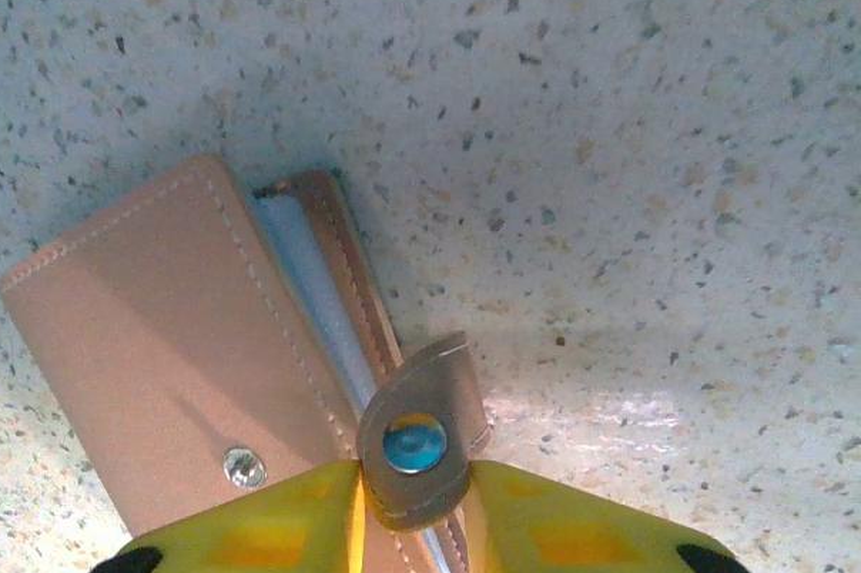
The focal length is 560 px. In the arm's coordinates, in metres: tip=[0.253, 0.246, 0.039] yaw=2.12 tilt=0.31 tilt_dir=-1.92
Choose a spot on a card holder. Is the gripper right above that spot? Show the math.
Card holder: pixel (158, 315)
Going straight down, the gripper lands at: (415, 489)
Offset right in the picture ≈ -0.046 m
Offset up in the picture ≈ 0.028 m
Picture right, in the arm's axes = (cos(yaw), sin(yaw)) = (cos(2.12), sin(2.12)) = (-0.522, 0.853)
Picture up, in the arm's axes = (-sin(yaw), cos(yaw)) = (-0.853, -0.522)
Move = offset right · picture right + offset up · picture up = -0.046 · (-0.522, 0.853) + 0.028 · (-0.853, -0.522) = (0.000, -0.054) m
Goal = tip + move = (0.253, 0.246) + (0.000, -0.054) = (0.253, 0.192) m
Length of the move = √(0.000² + (-0.054)²) = 0.054 m
Lined up (within 0.02 m)? 0.054 ≥ 0.02, so no
